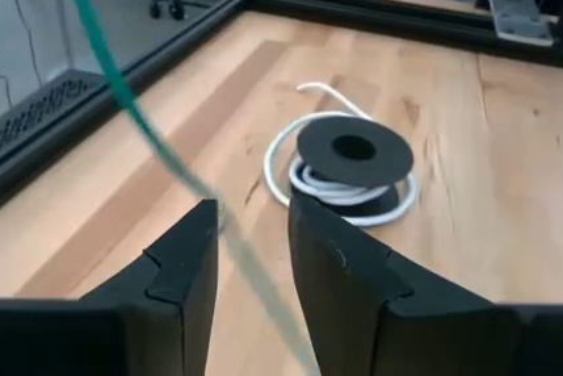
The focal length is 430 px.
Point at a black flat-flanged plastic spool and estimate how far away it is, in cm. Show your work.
Pixel: (356, 153)
Edge pixels: (299, 137), (411, 165)
Size in the image = √((411 − 299)² + (165 − 137)²) = 115 px
True size ≈ 6.5 cm
Distance from the camera = focal length × true size / size in the image = 430 × 6.5 / 115 = 24.3 cm
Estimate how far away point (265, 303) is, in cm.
20.6
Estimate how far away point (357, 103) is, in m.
0.361
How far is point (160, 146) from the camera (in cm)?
29.0
